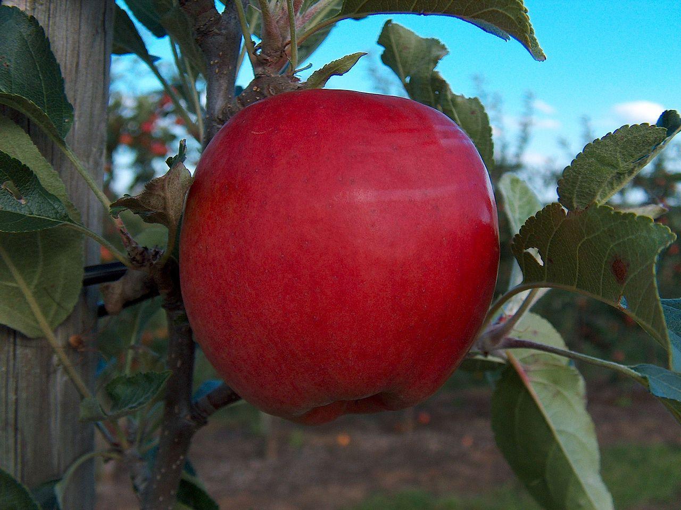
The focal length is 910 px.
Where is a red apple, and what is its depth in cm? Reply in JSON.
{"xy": [338, 254], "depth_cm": 21.0}
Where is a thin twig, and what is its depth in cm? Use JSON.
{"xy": [569, 354], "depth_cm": 25.1}
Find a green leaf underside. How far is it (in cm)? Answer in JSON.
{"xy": [597, 257], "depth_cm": 21.5}
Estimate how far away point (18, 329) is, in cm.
25.7
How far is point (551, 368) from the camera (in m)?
0.31
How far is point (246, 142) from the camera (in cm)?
22.0
